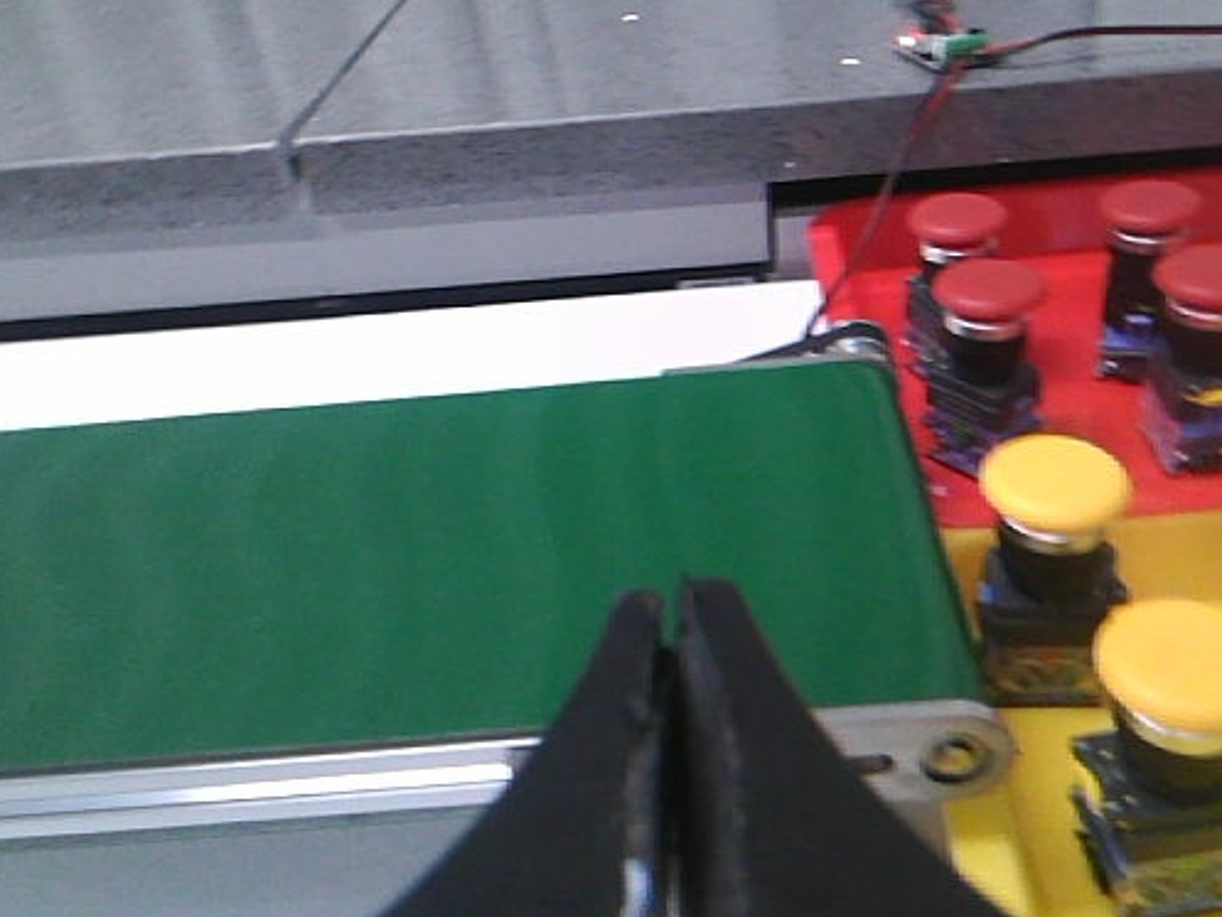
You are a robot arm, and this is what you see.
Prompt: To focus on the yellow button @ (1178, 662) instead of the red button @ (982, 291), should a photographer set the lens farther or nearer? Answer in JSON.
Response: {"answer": "nearer"}

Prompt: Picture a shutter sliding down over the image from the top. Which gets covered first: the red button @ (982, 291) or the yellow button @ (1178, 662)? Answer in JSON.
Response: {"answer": "the red button"}

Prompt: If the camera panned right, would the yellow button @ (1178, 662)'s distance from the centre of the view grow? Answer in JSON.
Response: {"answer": "no"}

